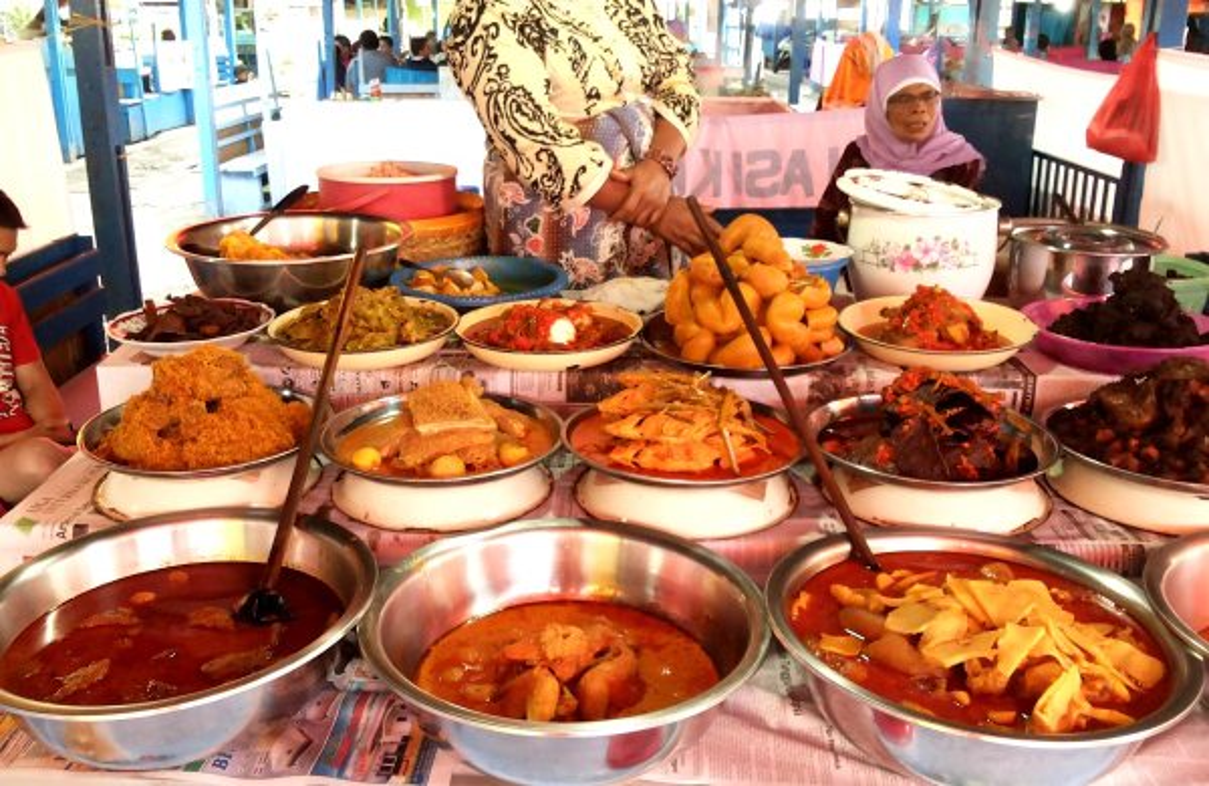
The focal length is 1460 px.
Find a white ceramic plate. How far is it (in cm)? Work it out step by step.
Pixel: (196, 490)
Opposite edges: (93, 500), (317, 480)
Size in pixels = sqrt((317 - 93)^2 + (500 - 480)^2) = 225 px
Actual size: about 23.1 cm
Distance = focal length * actual size / size in pixels = 1460 * 23.1 / 225 = 149.9 cm
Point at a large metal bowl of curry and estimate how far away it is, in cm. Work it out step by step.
Pixel: (305, 248)
Opposite edges: (170, 250), (397, 248)
Size in pixels = sqrt((397 - 170)^2 + (250 - 248)^2) = 227 px
Actual size: about 30.5 cm
Distance = focal length * actual size / size in pixels = 1460 * 30.5 / 227 = 196.2 cm
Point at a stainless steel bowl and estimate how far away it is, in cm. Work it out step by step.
Pixel: (393, 412)
Opposite edges: (319, 438), (561, 444)
Size in pixels = sqrt((561 - 319)^2 + (444 - 438)^2) = 242 px
Actual size: about 26.2 cm
Distance = focal length * actual size / size in pixels = 1460 * 26.2 / 242 = 158.1 cm
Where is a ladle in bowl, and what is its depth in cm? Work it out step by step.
Pixel: (273, 569)
Opposite edges: (256, 621), (361, 246)
Size in pixels = sqrt((361 - 256)^2 + (621 - 246)^2) = 389 px
Actual size: about 35.7 cm
Distance = focal length * actual size / size in pixels = 1460 * 35.7 / 389 = 134.0 cm
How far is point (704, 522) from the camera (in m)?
1.472
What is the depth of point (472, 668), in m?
1.322
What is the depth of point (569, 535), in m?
1.429
